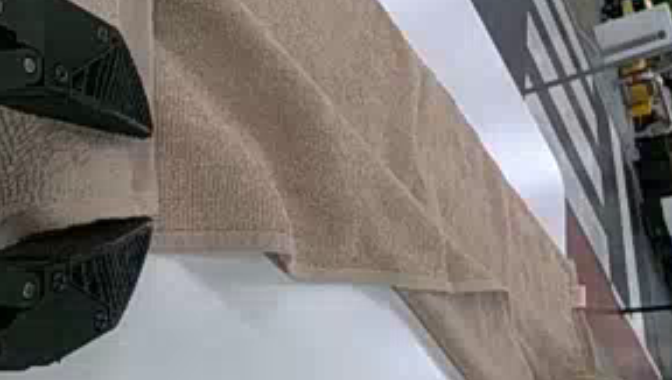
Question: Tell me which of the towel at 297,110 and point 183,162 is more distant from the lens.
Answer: towel at 297,110

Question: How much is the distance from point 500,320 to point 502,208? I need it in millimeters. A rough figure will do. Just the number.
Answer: 108

